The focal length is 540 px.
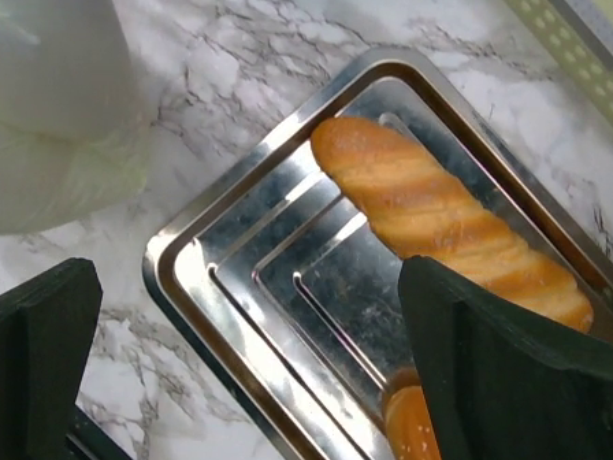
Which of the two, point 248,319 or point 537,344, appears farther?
point 248,319

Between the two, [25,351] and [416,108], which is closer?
[25,351]

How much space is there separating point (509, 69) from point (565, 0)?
86mm

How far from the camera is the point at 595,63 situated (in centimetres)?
33.3

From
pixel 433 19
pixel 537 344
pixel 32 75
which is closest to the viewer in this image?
pixel 537 344

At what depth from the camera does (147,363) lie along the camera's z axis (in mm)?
400

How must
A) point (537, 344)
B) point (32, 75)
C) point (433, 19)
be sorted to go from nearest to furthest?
point (537, 344) → point (32, 75) → point (433, 19)

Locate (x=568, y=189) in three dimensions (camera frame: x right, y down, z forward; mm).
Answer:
(183, -29, 385)

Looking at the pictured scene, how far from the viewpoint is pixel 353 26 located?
0.383m

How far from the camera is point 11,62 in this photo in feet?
0.614

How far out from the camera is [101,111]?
244 mm

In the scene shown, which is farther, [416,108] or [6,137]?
[416,108]

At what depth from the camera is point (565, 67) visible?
0.376 m

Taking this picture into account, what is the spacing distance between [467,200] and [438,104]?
7.3 centimetres

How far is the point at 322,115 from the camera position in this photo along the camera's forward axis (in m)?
0.379

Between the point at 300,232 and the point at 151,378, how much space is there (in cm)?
15.6

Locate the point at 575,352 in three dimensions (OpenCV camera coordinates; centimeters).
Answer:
(4.0, 1.8, 8.3)

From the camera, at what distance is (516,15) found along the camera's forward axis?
0.379 m

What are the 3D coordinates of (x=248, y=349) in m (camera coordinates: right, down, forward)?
(-0.043, 0.087, 0.394)

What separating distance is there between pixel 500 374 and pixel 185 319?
0.324 metres

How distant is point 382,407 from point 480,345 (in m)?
0.317

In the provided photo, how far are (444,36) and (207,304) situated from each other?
0.258m

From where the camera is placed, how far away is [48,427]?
0.370 feet
